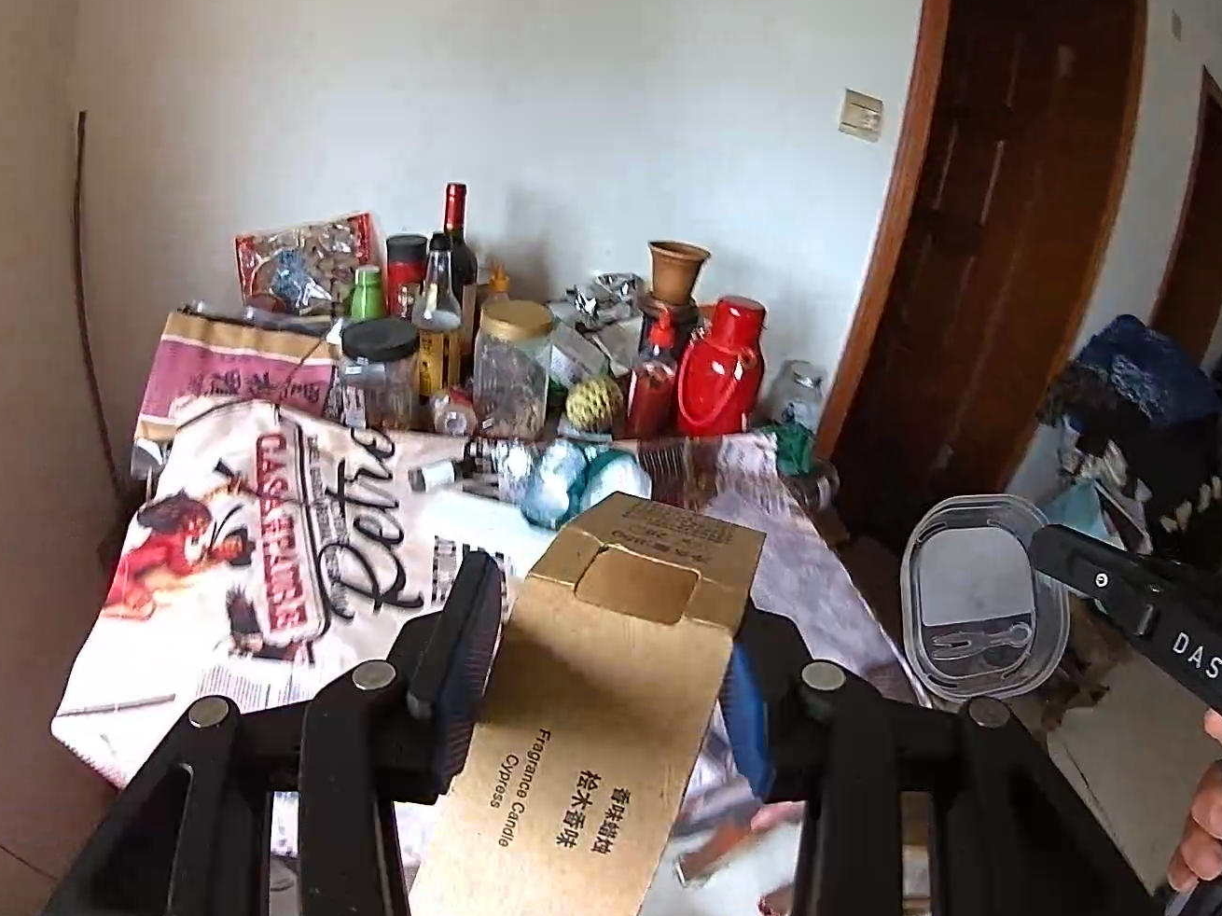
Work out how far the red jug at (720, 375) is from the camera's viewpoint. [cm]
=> roughly 69.3 cm
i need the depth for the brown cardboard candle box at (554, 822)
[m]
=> roughly 0.085 m
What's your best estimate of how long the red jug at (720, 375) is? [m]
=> roughly 0.172 m
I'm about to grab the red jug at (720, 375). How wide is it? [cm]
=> roughly 10.6 cm
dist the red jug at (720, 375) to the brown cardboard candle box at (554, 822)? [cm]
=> roughly 64.2 cm
